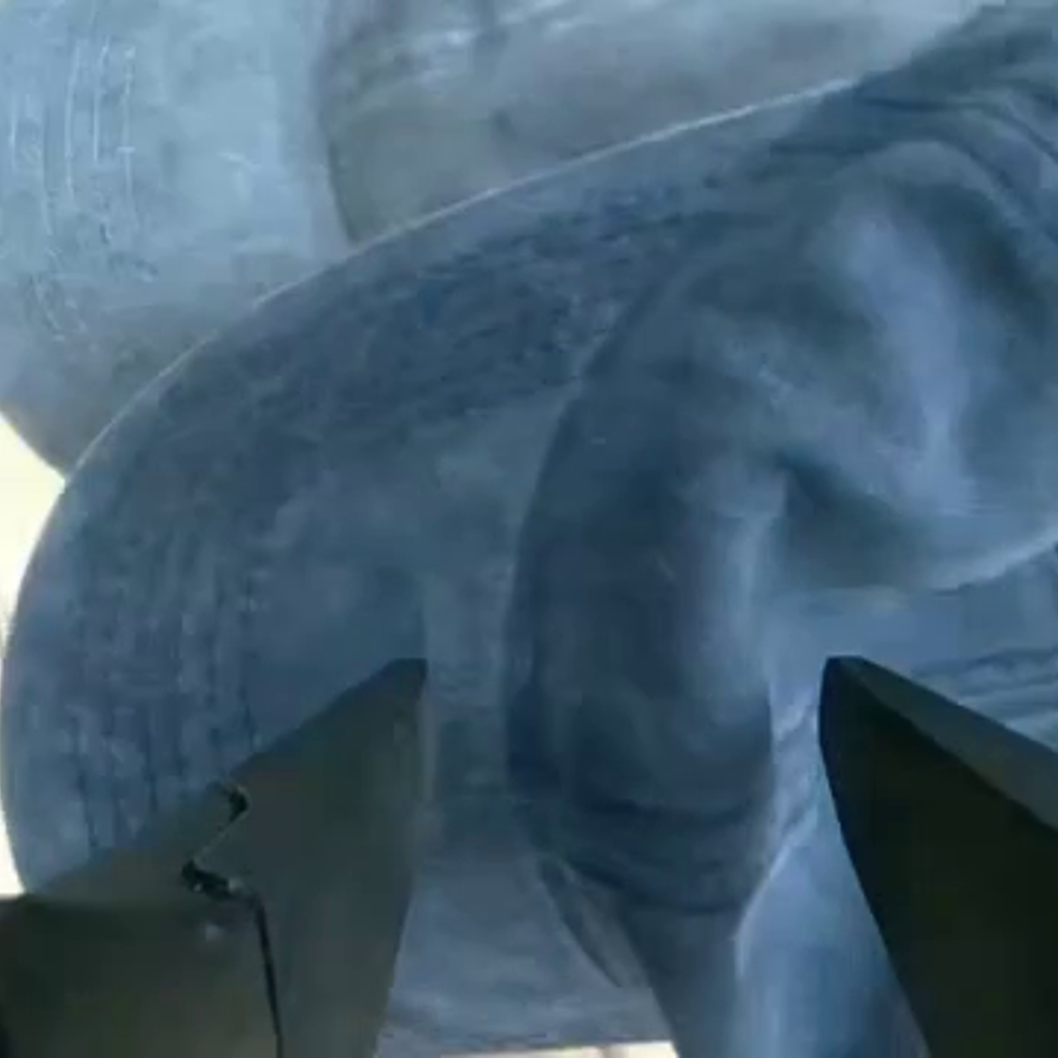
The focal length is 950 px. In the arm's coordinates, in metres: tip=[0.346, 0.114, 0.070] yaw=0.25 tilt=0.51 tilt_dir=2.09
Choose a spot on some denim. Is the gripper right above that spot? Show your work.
Denim: at (780, 398)
Going straight down, the gripper lands at: (644, 691)
Gap right in the picture ≈ 0.015 m
Gap up in the picture ≈ 0.032 m
Picture right, in the arm's axes = (cos(yaw), sin(yaw)) = (cos(0.25), sin(0.25)) = (0.969, 0.247)
Picture up, in the arm's axes = (-sin(yaw), cos(yaw)) = (-0.247, 0.969)
Move = gap right × picture right + gap up × picture up = 0.015 × (0.969, 0.247) + 0.032 × (-0.247, 0.969) = (0.007, 0.035) m
New position = tip + move = (0.346, 0.114) + (0.007, 0.035) = (0.353, 0.149) m
Length of the move = √(0.007² + 0.035²) = 0.036 m
Lined up (within 0.02 m)? 0.036 ≥ 0.02, so no
